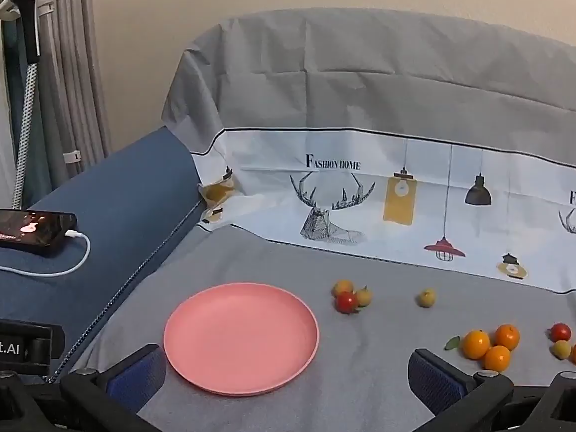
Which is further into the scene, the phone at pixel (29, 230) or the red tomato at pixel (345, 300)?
the red tomato
